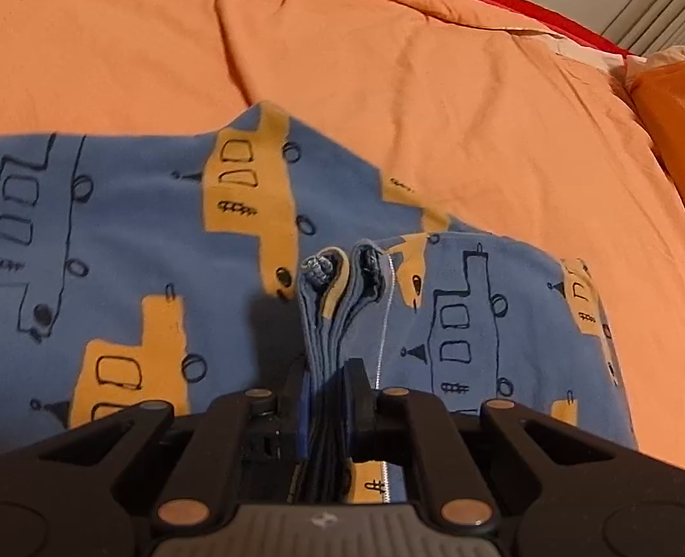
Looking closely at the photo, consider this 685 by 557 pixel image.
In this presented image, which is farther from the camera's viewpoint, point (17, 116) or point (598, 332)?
point (598, 332)

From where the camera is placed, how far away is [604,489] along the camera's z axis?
63 mm

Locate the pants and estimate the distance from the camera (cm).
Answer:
[61,260], 16.0 cm

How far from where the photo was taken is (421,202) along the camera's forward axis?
0.255 meters

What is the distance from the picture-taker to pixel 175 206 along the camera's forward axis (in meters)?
0.190

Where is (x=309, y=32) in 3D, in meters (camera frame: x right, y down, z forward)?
(-0.022, -0.169, 0.303)

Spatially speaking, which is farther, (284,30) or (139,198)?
(284,30)

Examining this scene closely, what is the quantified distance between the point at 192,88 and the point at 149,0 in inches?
3.46

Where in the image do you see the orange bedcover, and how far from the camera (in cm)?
[256,32], 27.8 cm

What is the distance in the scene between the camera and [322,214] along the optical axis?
8.83 inches

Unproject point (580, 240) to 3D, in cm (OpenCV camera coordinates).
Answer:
(17.6, -2.6, 32.8)

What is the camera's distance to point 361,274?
15.7 centimetres

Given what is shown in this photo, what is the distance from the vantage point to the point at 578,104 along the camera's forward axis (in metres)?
0.472

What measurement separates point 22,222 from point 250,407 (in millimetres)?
129

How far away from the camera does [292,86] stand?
0.266 metres

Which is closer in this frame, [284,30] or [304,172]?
[304,172]

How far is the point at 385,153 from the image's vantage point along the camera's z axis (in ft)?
0.889

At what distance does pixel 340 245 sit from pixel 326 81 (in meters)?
0.124

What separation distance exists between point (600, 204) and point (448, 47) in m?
0.193
